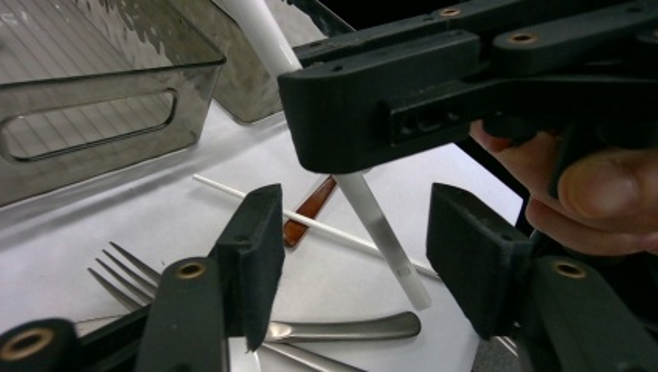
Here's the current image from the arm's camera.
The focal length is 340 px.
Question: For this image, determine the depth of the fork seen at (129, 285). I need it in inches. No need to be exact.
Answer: Around 7 inches.

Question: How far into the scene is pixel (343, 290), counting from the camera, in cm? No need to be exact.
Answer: Its depth is about 24 centimetres.

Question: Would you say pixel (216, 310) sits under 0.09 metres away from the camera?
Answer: Yes

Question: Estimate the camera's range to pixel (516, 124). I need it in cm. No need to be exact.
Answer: Estimated at 6 centimetres.

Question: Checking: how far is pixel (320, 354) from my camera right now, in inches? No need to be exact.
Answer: About 8 inches from the camera.

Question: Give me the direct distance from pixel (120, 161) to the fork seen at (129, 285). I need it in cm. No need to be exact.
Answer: I'd say 8 centimetres.

